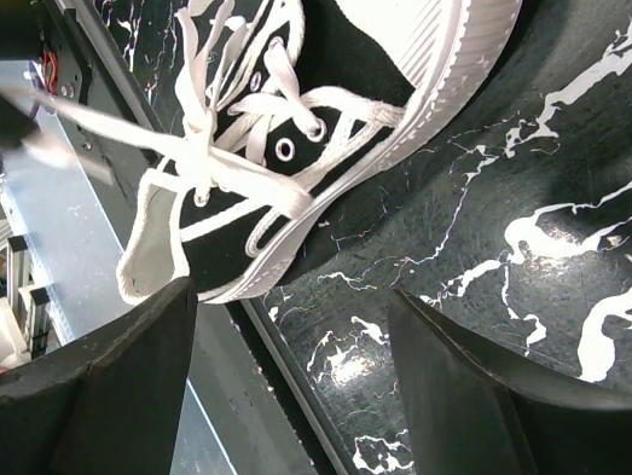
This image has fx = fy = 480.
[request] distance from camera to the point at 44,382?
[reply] 7cm.
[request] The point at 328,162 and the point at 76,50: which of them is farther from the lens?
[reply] The point at 76,50.
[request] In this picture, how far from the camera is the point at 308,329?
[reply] 29cm.
